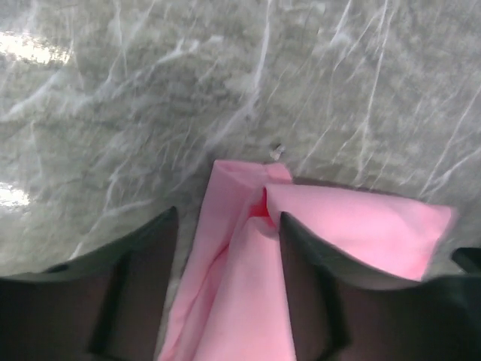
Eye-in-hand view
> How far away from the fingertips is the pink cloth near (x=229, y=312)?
approx 88 mm
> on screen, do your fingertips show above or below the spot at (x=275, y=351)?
above
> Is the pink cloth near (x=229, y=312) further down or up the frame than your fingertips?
down
